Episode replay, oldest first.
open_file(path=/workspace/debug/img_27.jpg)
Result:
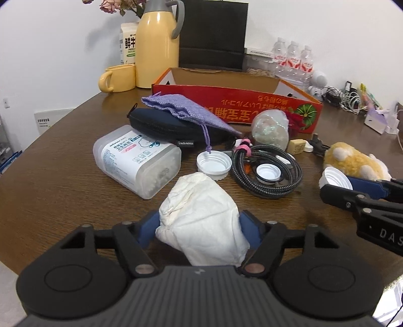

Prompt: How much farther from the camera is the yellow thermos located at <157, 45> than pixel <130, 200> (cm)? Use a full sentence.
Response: Along the optical axis, the yellow thermos located at <157, 45> is offset behind pixel <130, 200> by 26.0 cm.

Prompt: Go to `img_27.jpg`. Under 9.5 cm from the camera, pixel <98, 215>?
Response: No

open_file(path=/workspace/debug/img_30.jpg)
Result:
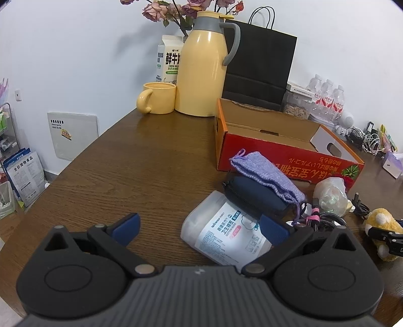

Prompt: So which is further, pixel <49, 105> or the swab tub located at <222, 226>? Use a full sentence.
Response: Of pixel <49, 105> and the swab tub located at <222, 226>, the one with the larger depth is pixel <49, 105>.

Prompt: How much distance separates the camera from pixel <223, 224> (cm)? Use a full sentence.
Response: The distance from the camera to pixel <223, 224> is 17.0 cm.

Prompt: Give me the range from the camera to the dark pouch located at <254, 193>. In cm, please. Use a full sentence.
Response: In camera coordinates, the dark pouch located at <254, 193> has a depth of 17.5 cm.

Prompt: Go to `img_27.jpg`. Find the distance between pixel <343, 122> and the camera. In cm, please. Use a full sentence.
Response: The depth at pixel <343, 122> is 47.3 cm.

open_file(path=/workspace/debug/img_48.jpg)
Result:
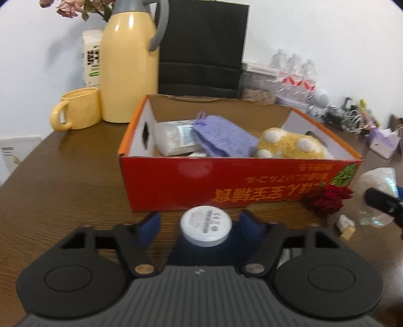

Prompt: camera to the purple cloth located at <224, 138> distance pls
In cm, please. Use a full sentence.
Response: The distance from the camera to the purple cloth located at <224, 138> is 27.0 cm.

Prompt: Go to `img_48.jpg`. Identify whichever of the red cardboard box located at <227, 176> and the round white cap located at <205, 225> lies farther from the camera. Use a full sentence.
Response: Seen from the camera, of the red cardboard box located at <227, 176> and the round white cap located at <205, 225> the further one is the red cardboard box.

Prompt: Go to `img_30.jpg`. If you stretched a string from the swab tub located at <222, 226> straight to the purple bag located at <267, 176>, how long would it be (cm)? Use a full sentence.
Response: The vector from the swab tub located at <222, 226> to the purple bag located at <267, 176> has a length of 7.4 cm.

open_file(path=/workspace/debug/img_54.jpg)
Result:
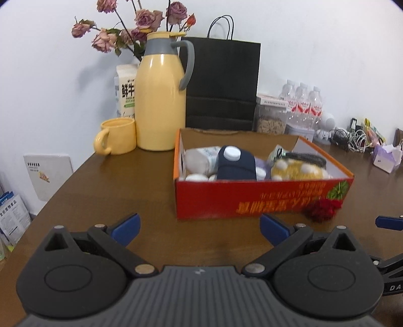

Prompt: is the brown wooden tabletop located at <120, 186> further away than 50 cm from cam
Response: No

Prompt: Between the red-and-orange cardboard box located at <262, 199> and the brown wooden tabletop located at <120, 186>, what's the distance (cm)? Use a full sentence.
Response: distance from the red-and-orange cardboard box located at <262, 199> to the brown wooden tabletop located at <120, 186> is roughly 25.2 cm

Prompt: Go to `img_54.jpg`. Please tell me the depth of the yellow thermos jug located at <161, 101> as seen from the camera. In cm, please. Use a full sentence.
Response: The distance from the camera to the yellow thermos jug located at <161, 101> is 42.6 cm.

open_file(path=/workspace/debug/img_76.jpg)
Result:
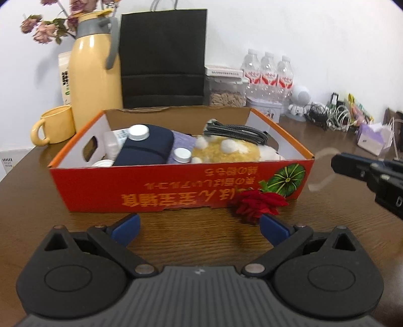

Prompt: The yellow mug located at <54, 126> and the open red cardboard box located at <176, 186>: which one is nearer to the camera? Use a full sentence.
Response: Of the yellow mug located at <54, 126> and the open red cardboard box located at <176, 186>, the lower depth value goes to the open red cardboard box.

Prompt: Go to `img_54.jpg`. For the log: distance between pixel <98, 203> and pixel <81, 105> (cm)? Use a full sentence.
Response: Pixel <98, 203> and pixel <81, 105> are 60.4 cm apart.

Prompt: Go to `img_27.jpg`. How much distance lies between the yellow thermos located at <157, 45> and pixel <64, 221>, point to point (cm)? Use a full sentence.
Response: The straight-line distance between the yellow thermos located at <157, 45> and pixel <64, 221> is 50.1 cm.

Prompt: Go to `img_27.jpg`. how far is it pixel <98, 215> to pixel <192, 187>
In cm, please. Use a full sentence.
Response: The direct distance between pixel <98, 215> and pixel <192, 187> works out to 9.9 cm.

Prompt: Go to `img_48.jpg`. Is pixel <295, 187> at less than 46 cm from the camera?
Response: Yes

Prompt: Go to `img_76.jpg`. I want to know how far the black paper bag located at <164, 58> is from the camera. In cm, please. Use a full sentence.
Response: From where the picture was taken, the black paper bag located at <164, 58> is about 45.4 cm away.

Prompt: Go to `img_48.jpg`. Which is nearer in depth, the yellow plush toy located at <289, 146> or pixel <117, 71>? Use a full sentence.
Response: Of pixel <117, 71> and the yellow plush toy located at <289, 146>, the one nearer the lens is the yellow plush toy located at <289, 146>.

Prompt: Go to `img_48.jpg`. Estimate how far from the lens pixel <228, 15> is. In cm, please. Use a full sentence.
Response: From where the picture was taken, pixel <228, 15> is about 37.4 cm away.

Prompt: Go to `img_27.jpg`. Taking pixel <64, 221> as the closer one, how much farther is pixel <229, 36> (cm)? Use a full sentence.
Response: Along the optical axis, pixel <229, 36> is offset behind pixel <64, 221> by 38.1 cm.

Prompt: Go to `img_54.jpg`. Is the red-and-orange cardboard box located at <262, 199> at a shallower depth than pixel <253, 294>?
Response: No

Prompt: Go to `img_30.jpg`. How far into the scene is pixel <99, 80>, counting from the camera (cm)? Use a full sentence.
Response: Seen from the camera, pixel <99, 80> lies at a depth of 72.9 cm.

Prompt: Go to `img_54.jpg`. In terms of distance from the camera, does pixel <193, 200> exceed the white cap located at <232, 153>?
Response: No

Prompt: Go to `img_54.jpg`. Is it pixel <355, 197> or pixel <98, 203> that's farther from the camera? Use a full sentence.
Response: From the camera's viewpoint, the farther of pixel <355, 197> and pixel <98, 203> is pixel <355, 197>.

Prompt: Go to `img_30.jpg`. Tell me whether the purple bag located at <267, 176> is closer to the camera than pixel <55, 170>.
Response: Yes

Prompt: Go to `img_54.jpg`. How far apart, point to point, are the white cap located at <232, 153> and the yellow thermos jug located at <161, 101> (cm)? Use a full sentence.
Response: The straight-line distance between the white cap located at <232, 153> and the yellow thermos jug located at <161, 101> is 22.6 cm.

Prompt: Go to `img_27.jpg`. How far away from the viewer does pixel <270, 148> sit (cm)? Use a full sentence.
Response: The distance from the camera to pixel <270, 148> is 24.2 cm.

